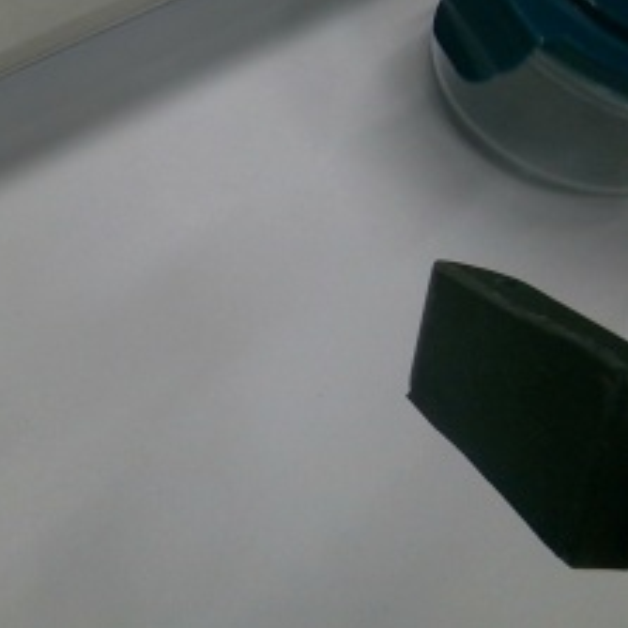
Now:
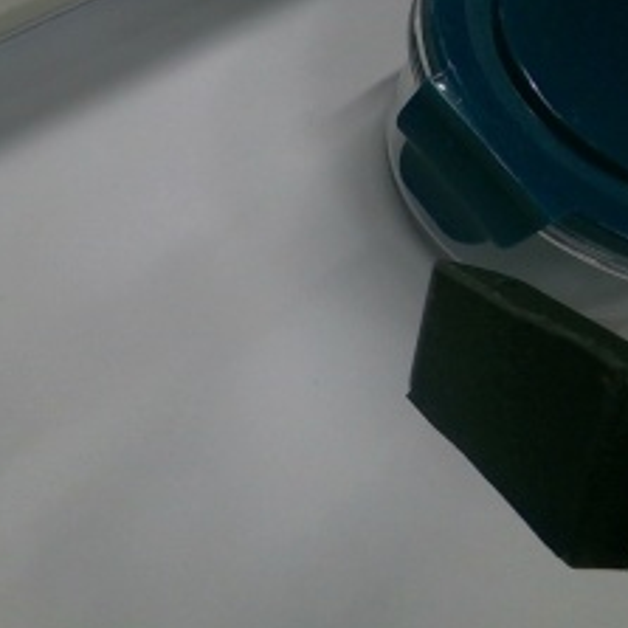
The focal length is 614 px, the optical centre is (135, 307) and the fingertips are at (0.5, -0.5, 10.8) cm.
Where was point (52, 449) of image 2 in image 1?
[59, 454]
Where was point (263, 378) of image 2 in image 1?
[274, 381]
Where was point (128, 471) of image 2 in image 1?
[135, 477]
